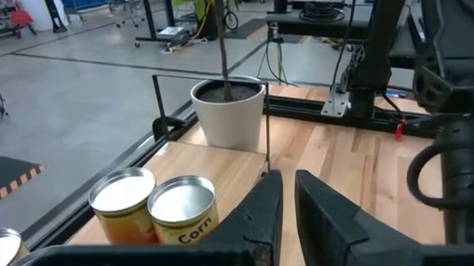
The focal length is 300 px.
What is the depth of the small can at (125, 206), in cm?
28.3
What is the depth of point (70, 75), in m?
3.621
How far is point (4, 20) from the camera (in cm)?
476.7
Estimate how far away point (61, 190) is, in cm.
185.5
